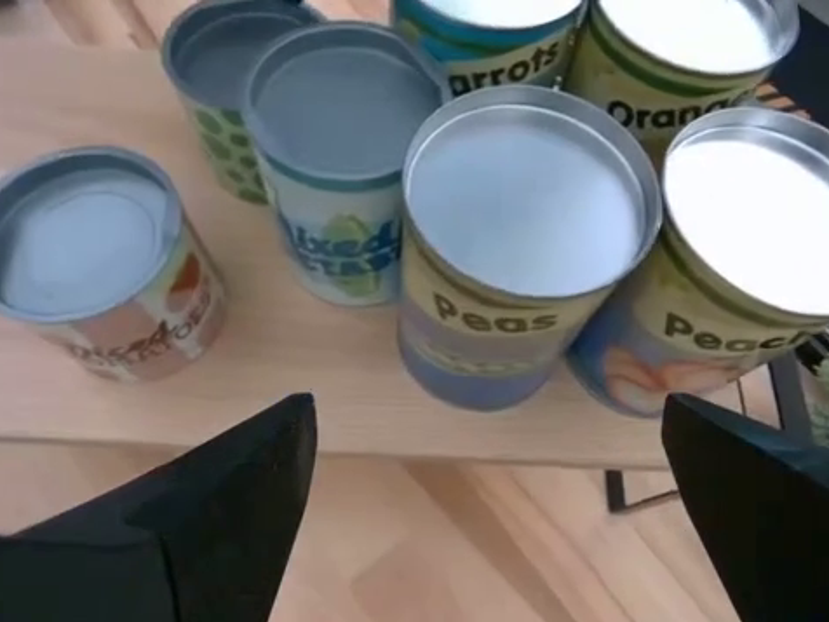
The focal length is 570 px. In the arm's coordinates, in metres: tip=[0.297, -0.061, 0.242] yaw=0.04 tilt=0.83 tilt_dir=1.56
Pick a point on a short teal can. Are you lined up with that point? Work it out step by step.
Short teal can: pixel (497, 40)
Going straight down, the gripper lands at: (438, 542)
Error right in the picture ~ 0.006 m
Error up in the picture ~ 0.120 m
Picture right, in the arm's axes = (cos(yaw), sin(yaw)) = (cos(0.04), sin(0.04)) = (0.999, 0.040)
Picture up, in the arm's axes = (-sin(yaw), cos(yaw)) = (-0.040, 0.999)
Move = error right * picture right + error up * picture up = 0.006 * (0.999, 0.040) + 0.120 * (-0.040, 0.999) = (0.001, 0.120) m
Goal = tip + move = (0.297, -0.061) + (0.001, 0.120) = (0.298, 0.059) m
Length of the move = sqrt(0.001**2 + 0.120**2) = 0.120 m
Lined up (within 0.02 m)? 0.120 >= 0.02, so no
